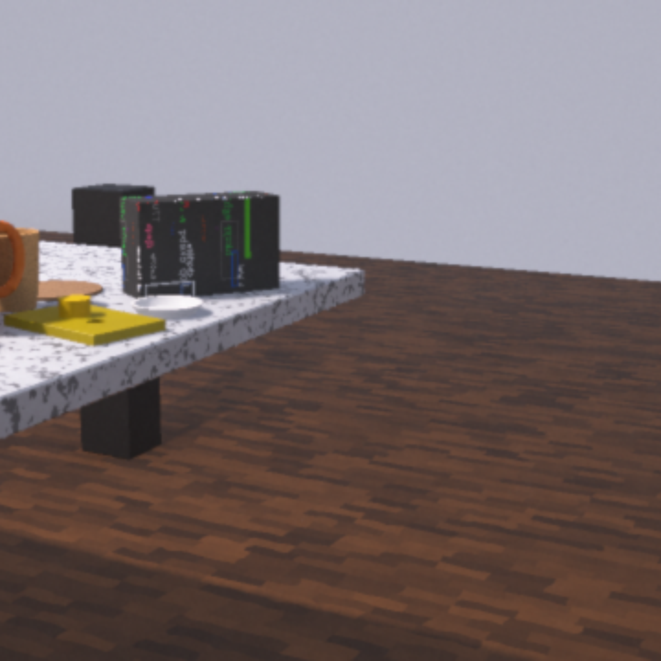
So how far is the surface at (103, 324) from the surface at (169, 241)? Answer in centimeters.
17

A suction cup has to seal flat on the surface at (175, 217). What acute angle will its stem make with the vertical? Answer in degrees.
90

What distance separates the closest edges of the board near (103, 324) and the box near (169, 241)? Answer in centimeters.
7

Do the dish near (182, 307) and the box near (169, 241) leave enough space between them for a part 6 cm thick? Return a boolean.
False

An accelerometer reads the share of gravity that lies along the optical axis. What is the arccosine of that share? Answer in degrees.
77

